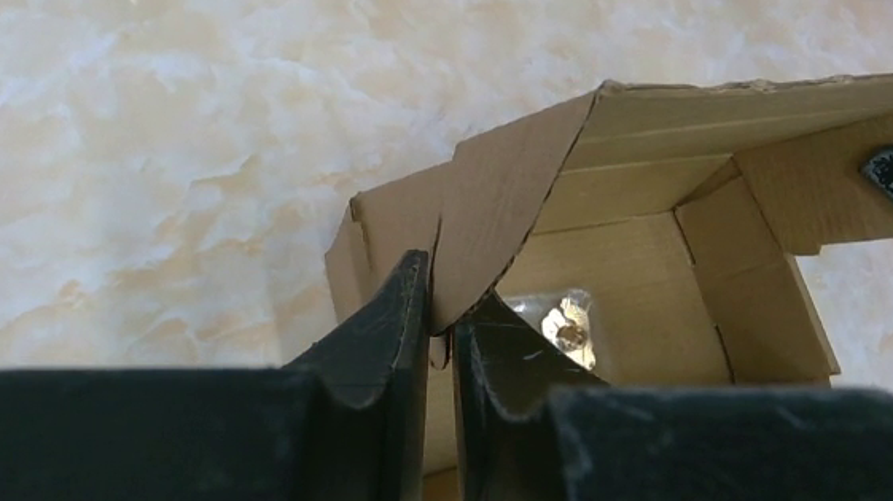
> Guess how far the box at pixel (669, 201) is from the lens. (in cm) Leave out the unit.
29.0
> Does the end effector need a leftward or rightward shift to align with the box at pixel (669, 201)?
right
